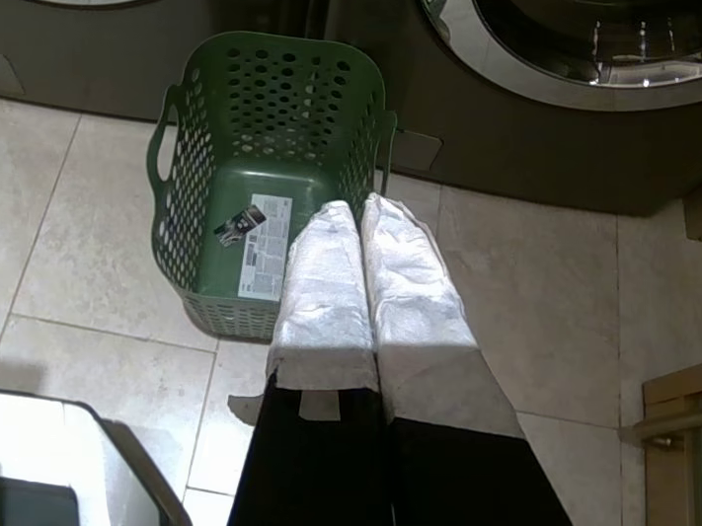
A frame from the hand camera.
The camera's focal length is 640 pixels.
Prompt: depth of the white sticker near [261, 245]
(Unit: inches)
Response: The white sticker near [261, 245] sits 43.6 in from the camera.

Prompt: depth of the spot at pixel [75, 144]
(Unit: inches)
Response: The spot at pixel [75, 144] sits 43.9 in from the camera.

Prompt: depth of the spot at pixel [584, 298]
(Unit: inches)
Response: The spot at pixel [584, 298] sits 46.1 in from the camera.

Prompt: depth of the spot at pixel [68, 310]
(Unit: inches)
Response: The spot at pixel [68, 310] sits 39.9 in from the camera.

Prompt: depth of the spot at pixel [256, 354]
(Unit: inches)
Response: The spot at pixel [256, 354] sits 40.9 in from the camera.

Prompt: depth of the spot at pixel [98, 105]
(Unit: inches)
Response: The spot at pixel [98, 105] sits 43.4 in from the camera.

